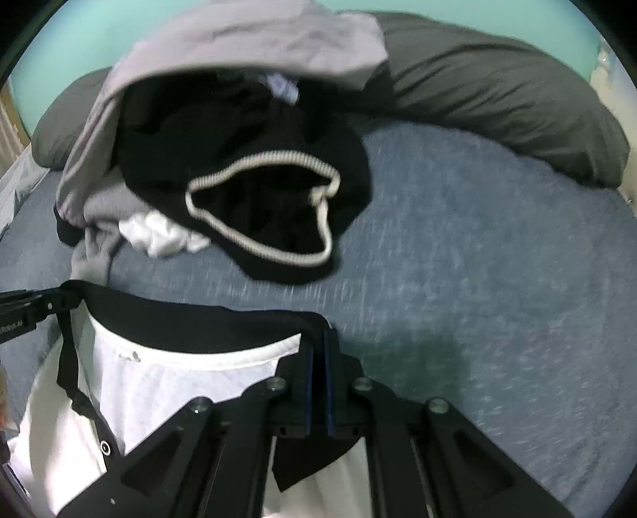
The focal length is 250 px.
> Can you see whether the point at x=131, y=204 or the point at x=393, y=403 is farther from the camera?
the point at x=131, y=204
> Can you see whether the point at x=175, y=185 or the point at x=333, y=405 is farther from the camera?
the point at x=175, y=185
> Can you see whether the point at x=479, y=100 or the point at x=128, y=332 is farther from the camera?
the point at x=479, y=100
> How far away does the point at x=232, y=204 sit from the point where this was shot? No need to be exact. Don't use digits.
eighteen centimetres
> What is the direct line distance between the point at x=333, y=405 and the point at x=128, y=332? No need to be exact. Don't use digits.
fourteen centimetres
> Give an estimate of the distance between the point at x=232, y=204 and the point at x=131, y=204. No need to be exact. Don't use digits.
twelve centimetres
